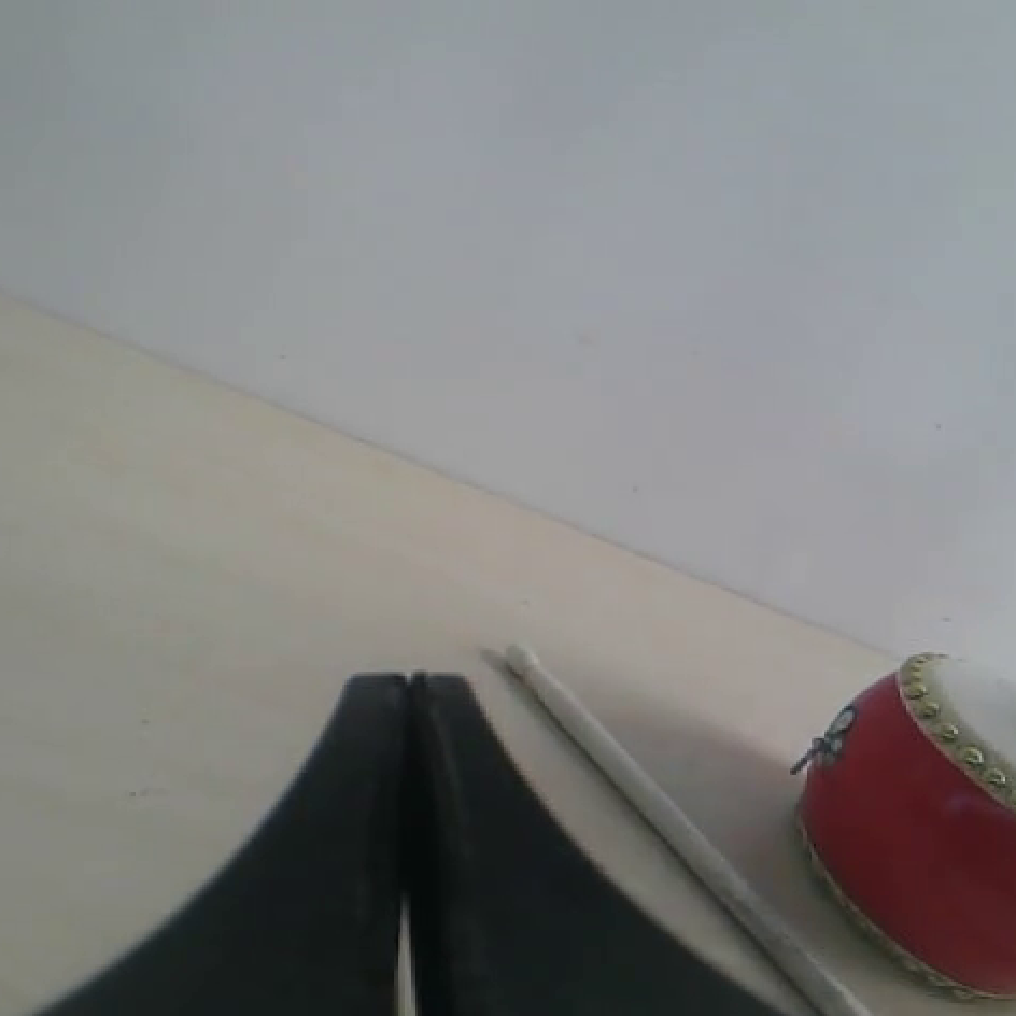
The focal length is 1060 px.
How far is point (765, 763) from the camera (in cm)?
56.5
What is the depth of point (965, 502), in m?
0.710
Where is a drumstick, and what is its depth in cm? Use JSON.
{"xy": [834, 1002], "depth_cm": 42.0}
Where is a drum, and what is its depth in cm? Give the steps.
Position in the image: (950, 806)
Endpoints: (947, 657), (947, 989)
Size in the image = 989 - 657 = 332 px
Physical size: about 14.2 cm
Depth = focal length * physical size / size in the image = 1060 * 14.2 / 332 = 45.3 cm
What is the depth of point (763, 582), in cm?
74.4
